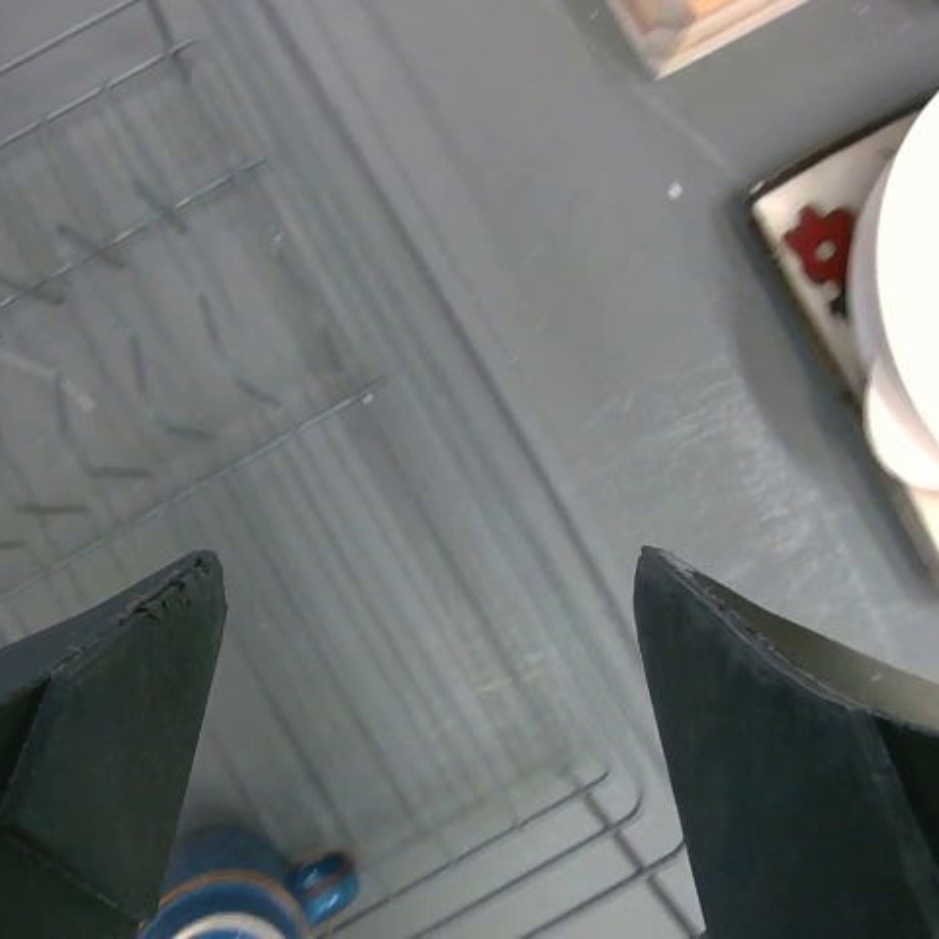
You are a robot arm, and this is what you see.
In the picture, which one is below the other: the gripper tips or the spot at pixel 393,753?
the spot at pixel 393,753

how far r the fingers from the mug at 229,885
7 in

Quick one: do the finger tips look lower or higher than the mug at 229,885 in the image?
higher

